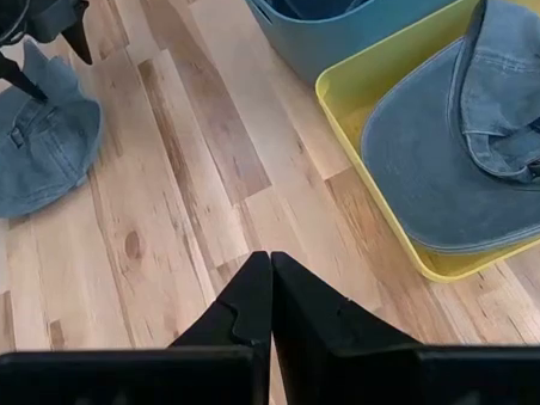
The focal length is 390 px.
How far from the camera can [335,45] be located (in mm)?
300

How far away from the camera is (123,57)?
1.593ft

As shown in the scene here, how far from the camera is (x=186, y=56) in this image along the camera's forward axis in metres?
0.458

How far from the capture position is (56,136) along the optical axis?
0.447m

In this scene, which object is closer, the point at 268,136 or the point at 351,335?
the point at 351,335

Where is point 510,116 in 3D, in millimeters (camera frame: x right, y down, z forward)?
(191, -69, 323)

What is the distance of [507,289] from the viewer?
30.0cm

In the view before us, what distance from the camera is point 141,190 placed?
40.9 cm

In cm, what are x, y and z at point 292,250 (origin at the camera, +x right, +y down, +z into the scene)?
(1.9, 4.2, 34.8)

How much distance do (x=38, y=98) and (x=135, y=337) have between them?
31.2 cm

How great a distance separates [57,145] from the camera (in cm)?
43.9

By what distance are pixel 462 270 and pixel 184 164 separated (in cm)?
27.3

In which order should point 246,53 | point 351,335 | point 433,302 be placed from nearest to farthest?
point 351,335 < point 433,302 < point 246,53

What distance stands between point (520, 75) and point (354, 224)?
0.592ft

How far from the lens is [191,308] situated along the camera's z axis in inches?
13.83

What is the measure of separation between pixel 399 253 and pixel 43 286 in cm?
36.1

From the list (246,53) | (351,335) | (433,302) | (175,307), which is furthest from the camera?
(246,53)

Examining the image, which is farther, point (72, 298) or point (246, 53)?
point (246, 53)

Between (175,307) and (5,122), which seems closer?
(175,307)

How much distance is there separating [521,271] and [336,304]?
0.947ft

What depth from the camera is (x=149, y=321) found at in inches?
14.03

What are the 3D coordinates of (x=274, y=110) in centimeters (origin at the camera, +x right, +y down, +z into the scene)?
(0.4, -9.5, 40.2)

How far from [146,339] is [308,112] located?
0.883 ft
